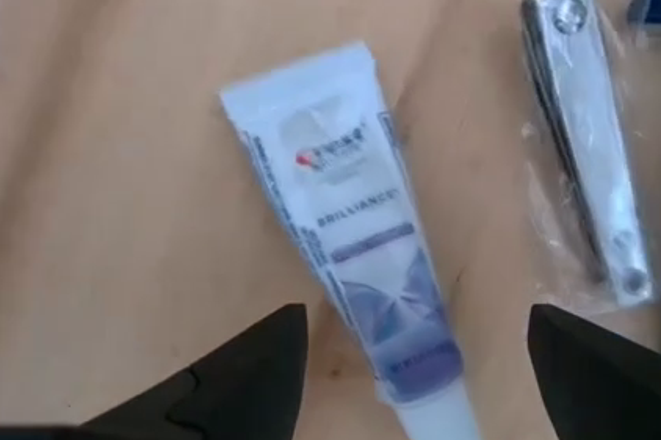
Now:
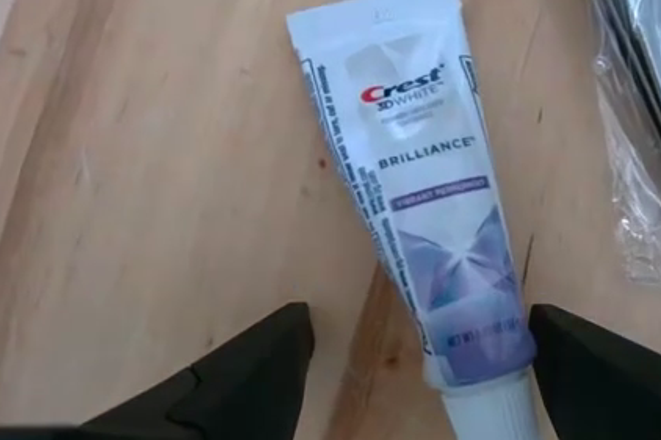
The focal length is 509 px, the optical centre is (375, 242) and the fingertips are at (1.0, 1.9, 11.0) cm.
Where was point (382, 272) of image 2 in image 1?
[328, 308]
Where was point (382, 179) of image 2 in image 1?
[322, 236]
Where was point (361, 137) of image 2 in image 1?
[299, 198]
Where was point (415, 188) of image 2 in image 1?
[351, 241]
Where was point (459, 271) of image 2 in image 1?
[395, 310]
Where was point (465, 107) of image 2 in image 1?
[387, 162]
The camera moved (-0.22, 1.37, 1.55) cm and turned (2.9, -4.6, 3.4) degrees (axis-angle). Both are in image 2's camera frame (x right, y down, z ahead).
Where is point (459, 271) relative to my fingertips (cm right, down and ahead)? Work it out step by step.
Match in image 1: (395, 310)
Lens distortion: small
Corrected for the turn = (395, 310) rotated by (-2.9, 4.6, -3.4) degrees = (441, 334)
Parallax in y = 334 - 271 = 63 px
Pixels from centre = 334 - 242 = 92 px
Depth = (focal length * move down - pixels from centre * move ahead) / parallax = (509 * 1.37 - 92 * 1.55) / 63 = (697.33 - 142.6) / 63 = 554.73 / 63 = 8.8 cm
Right of the camera = (x - centre x) * depth / focal length = (459 - 375) * 8.8 / 509 = 1.5 cm
Down from the camera = (y - centre y) * depth / focal length = (271 - 242) * 8.8 / 509 = 0.5 cm
Offset = (right, down, depth) - fingertips = (1.5, 0.5, 8.8) - (1.0, 1.9, 11.0) = (0.5, -1.4, -2.2) cm
Would the fingertips close on that exact spot? no
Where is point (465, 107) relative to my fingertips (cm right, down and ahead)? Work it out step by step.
Match in image 1: (387, 162)
Lens distortion: small
Corrected for the turn = (387, 162) rotated by (-2.9, 4.6, -3.4) degrees = (424, 186)
Parallax in y = 186 - 107 = 79 px
Pixels from centre = 186 - 242 = -56 px
Depth = (focal length * move down - pixels from centre * move ahead) / parallax = (509 * 1.37 - (-56) * 1.55) / 79 = (697.33 - (-86.8)) / 79 = 784.13 / 79 = 9.9 cm
Right of the camera = (x - centre x) * depth / focal length = (465 - 375) * 9.9 / 509 = 1.8 cm
Down from the camera = (y - centre y) * depth / focal length = (107 - 242) * 9.9 / 509 = -2.6 cm
Offset = (right, down, depth) - fingertips = (1.8, -2.6, 9.9) - (1.0, 1.9, 11.0) = (0.8, -4.5, -1.1) cm
Would the fingertips close on that exact spot? no
